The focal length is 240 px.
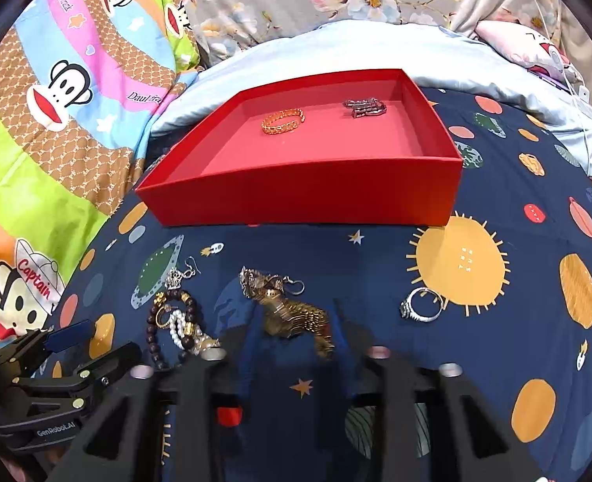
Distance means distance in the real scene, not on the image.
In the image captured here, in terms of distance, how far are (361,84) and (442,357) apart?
1.050 ft

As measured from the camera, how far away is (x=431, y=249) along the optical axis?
5.11 inches

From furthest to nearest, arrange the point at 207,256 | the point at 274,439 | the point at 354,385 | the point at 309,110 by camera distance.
1. the point at 309,110
2. the point at 207,256
3. the point at 274,439
4. the point at 354,385

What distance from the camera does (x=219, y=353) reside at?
75mm

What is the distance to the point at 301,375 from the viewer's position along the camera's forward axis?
0.356ft

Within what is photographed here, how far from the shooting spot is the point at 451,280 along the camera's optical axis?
11.5 centimetres

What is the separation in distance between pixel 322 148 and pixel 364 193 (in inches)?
4.65

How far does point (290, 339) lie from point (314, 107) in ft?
0.991

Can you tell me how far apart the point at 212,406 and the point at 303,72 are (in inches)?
17.62

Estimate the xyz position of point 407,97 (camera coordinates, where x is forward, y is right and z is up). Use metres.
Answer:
(0.224, 0.129, 0.167)

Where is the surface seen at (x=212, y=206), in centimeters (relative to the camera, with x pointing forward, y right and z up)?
(17.2, -6.2, 2.6)

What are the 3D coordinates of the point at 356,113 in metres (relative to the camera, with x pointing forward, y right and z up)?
(0.257, 0.073, 0.153)

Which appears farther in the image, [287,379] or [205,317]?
[205,317]

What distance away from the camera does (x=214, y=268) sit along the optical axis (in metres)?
0.166

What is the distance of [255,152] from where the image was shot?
258mm

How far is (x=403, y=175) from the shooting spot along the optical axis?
4.48 inches

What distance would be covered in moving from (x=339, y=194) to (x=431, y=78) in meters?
0.307

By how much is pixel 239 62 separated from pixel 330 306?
36.14 inches

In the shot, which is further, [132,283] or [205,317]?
[132,283]

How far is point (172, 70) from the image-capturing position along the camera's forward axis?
0.555 m

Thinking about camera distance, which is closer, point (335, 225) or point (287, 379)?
point (287, 379)

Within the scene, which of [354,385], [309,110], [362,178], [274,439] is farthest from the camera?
[309,110]

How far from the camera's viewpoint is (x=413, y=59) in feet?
1.101
